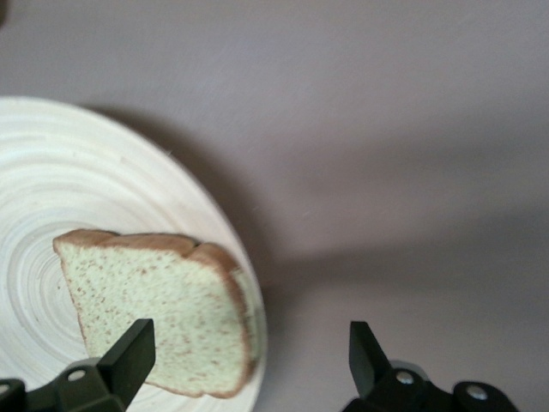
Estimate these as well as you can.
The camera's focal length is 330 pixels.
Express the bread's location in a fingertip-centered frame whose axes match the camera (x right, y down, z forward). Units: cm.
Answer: [-4.8, -1.8, 2.3]
